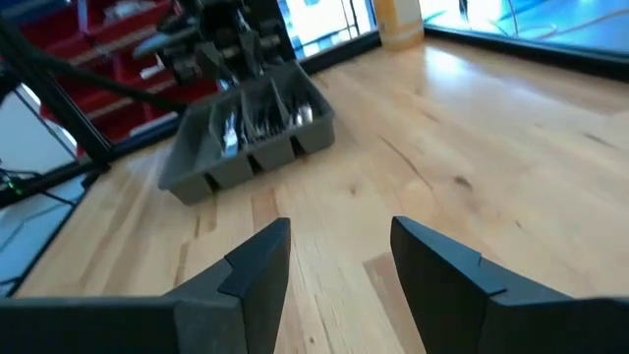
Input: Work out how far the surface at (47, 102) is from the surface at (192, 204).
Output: 42.4 cm
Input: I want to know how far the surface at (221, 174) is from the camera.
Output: 40.0 cm
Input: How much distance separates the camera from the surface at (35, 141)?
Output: 217.1 cm
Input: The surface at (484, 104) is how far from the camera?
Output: 37.5 cm
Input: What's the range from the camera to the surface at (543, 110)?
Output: 32.9 cm
